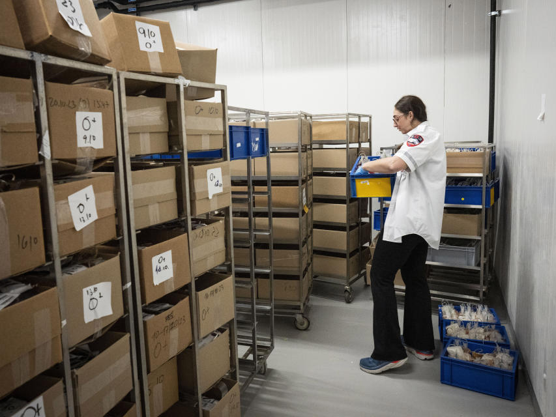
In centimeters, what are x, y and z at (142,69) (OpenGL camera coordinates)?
(-54, 55, -176)

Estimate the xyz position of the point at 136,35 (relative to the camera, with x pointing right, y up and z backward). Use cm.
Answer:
(-56, 68, -174)

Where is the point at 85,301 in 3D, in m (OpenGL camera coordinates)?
(-0.64, -0.31, -1.48)

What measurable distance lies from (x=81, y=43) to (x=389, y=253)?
6.92 feet

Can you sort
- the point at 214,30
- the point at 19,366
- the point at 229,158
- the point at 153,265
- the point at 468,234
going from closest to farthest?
the point at 19,366 < the point at 153,265 < the point at 229,158 < the point at 468,234 < the point at 214,30

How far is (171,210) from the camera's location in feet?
6.34

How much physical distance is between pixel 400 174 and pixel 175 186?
60.2 inches

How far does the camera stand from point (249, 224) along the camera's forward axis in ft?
9.14

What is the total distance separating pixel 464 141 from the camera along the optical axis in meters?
5.14

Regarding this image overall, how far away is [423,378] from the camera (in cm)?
291

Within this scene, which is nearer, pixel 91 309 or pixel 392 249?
pixel 91 309

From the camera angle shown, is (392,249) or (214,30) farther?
(214,30)

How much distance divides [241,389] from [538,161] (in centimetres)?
217

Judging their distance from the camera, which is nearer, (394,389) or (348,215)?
(394,389)

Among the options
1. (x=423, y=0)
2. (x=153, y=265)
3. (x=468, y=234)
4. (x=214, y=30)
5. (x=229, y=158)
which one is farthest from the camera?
(x=214, y=30)

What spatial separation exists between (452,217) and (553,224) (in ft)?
5.98

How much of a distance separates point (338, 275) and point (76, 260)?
3.08m

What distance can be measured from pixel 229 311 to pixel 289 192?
152 cm

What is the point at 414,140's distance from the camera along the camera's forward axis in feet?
8.92

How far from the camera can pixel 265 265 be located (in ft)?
12.2

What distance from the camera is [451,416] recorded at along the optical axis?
2513mm

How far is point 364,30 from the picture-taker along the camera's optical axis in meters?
5.33

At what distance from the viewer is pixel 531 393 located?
8.53 feet
